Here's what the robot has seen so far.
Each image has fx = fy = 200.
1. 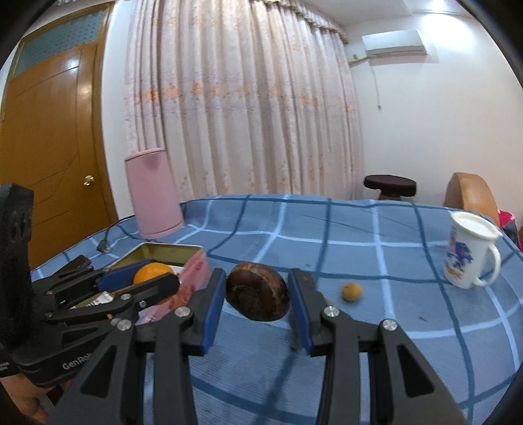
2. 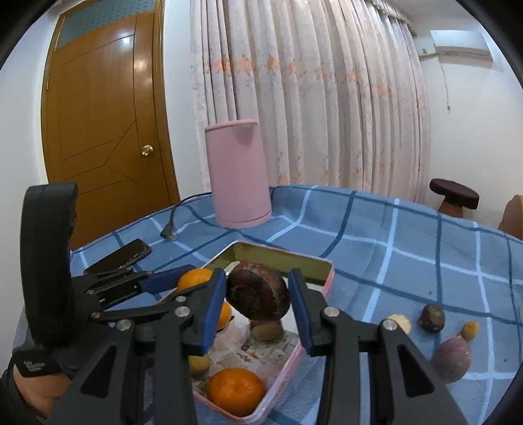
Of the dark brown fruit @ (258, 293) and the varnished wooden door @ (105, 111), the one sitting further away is the varnished wooden door.
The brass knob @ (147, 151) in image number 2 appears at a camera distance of 92 centimeters.
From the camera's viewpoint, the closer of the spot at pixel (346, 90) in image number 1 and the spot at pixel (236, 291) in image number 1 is the spot at pixel (236, 291) in image number 1.
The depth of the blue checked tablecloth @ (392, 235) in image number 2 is 31 centimeters.
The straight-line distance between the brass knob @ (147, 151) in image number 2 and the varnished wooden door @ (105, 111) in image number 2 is 36 centimeters.
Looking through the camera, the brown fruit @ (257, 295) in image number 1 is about 11 centimeters away.
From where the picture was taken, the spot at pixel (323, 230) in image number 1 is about 39 centimeters away.
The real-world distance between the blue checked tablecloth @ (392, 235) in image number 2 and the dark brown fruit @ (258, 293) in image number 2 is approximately 33 centimeters.
